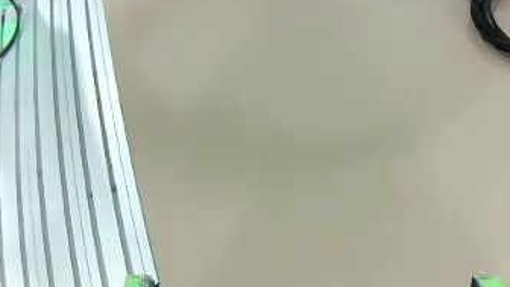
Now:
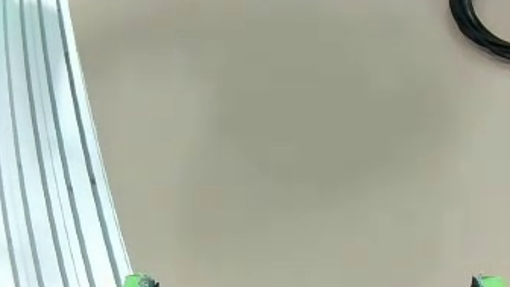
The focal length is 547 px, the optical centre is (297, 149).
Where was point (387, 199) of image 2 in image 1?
[415, 185]
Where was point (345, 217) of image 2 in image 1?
[373, 201]
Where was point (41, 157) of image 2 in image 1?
[63, 165]
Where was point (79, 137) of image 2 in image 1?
[103, 149]
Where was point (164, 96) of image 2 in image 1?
[194, 88]
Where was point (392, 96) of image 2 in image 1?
[417, 93]
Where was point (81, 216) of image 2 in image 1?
[98, 220]
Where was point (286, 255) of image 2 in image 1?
[312, 235]
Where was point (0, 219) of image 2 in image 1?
[15, 220]
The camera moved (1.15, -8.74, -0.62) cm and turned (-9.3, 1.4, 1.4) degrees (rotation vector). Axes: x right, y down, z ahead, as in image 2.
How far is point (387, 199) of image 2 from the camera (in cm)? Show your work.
In image 1: (415, 185)
Lens distortion: small
Corrected for the turn = (415, 185) rotated by (9.3, -1.4, -1.4) degrees = (401, 93)
Disparity in y = 93 - 199 = -106 px
Pixels from centre = 93 - 149 = -56 px
Depth = (focal length * move down - pixels from centre * move ahead) / disparity = (547 * (-8.74) - (-56) * (-0.62)) / (-106) = (-4780.78 - 34.72) / (-106) = -4815.5 / (-106) = 45.4 cm
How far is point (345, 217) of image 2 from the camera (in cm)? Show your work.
In image 1: (373, 201)
Lens distortion: small
Corrected for the turn = (373, 201) rotated by (9.3, -1.4, -1.4) degrees = (359, 110)
Disparity in y = 110 - 217 = -107 px
Pixels from centre = 110 - 149 = -39 px
Depth = (focal length * move down - pixels from centre * move ahead) / disparity = (547 * (-8.74) - (-39) * (-0.62)) / (-107) = (-4780.78 - 24.18) / (-107) = -4804.96 / (-107) = 44.9 cm
